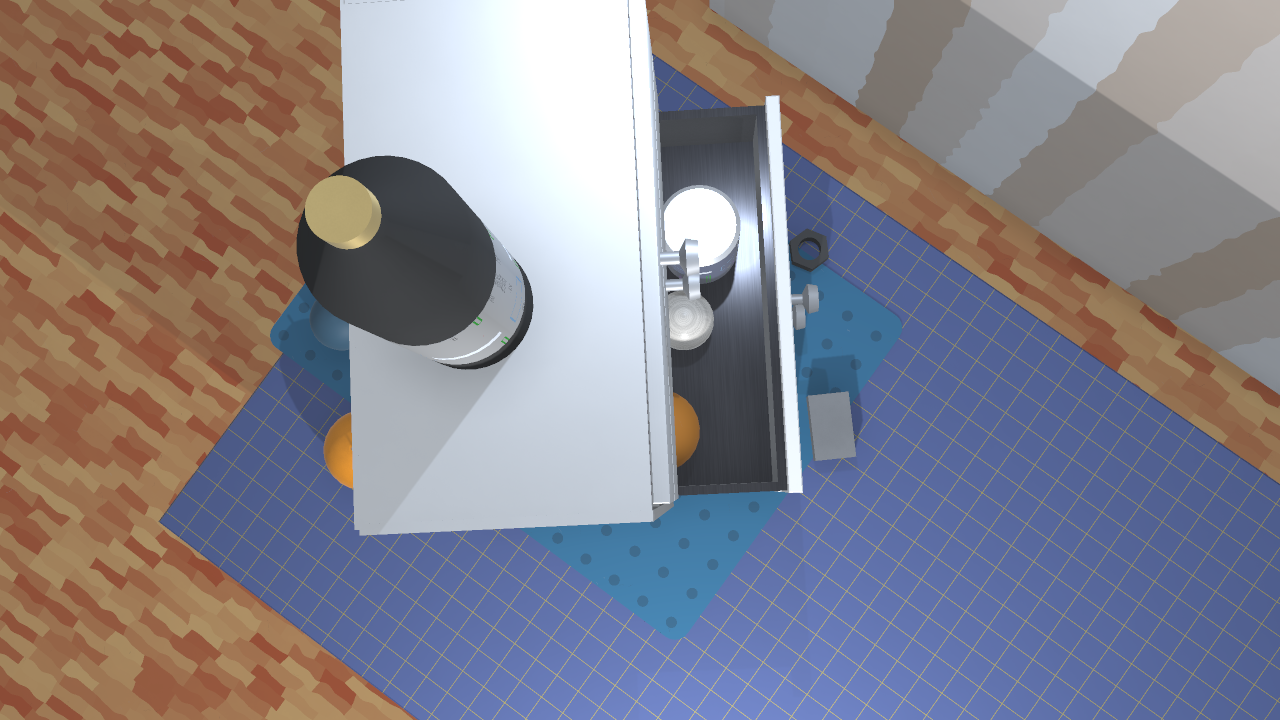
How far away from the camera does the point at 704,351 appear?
124.9 cm

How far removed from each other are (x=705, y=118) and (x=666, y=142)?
0.084m

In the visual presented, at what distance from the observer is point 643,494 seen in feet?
2.813

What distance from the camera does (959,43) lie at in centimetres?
170.0

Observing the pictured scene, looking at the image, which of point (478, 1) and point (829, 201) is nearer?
point (478, 1)

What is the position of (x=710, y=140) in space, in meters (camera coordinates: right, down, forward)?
(0.068, -0.213, 1.255)

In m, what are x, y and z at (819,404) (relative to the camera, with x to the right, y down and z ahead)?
(0.188, 0.047, 1.351)

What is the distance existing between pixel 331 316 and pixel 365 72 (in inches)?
19.47

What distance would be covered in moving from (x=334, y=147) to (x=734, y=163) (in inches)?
45.72

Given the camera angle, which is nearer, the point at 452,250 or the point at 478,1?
the point at 452,250

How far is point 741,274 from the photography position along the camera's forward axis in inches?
49.38

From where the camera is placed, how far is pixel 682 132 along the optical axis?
122.1 cm

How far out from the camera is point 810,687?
1352mm

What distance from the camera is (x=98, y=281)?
2.231m

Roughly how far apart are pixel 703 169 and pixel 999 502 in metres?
0.471

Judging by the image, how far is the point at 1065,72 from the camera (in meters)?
1.579

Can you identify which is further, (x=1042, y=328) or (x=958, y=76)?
(x=958, y=76)
